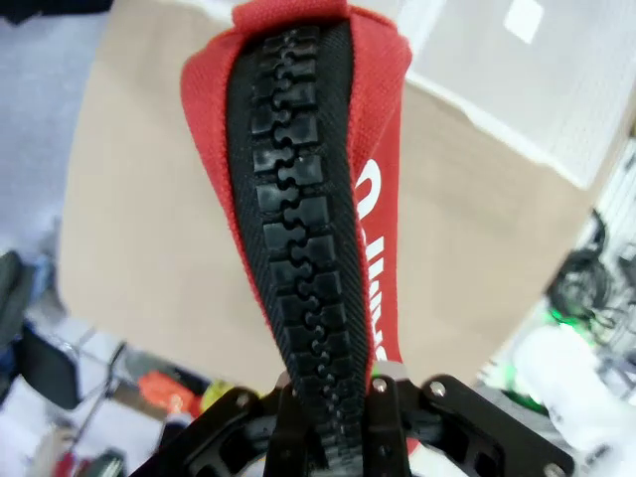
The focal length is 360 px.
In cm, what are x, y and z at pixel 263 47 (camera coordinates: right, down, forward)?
(-1.3, -4.4, 7.1)

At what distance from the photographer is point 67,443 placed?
77.86 inches

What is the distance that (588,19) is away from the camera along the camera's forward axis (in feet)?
0.868

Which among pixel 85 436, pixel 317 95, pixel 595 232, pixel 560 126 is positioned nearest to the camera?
pixel 317 95

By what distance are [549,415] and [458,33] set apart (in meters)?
0.663

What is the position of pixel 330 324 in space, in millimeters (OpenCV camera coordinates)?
(2, 17, 77)

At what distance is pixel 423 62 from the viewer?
0.298 metres

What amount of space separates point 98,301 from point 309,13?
1.503 ft

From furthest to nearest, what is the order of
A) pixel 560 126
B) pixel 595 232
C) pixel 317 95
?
pixel 595 232
pixel 560 126
pixel 317 95

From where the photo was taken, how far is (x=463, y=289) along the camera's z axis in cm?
40.5

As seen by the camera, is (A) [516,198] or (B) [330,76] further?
(A) [516,198]

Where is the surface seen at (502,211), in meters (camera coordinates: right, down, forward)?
(0.201, -0.037, 0.364)

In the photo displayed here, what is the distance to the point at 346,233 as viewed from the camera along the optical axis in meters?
0.071

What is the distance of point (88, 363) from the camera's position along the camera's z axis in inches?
65.52

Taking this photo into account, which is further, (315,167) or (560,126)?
(560,126)

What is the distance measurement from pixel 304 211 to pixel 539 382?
0.671 metres

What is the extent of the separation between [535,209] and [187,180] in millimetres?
382

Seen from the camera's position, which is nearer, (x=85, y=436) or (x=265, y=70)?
(x=265, y=70)

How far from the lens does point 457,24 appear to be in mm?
281

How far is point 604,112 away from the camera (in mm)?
257

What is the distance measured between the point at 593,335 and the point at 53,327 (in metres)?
2.267

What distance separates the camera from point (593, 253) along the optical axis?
524 mm

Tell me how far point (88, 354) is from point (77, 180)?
5.804ft
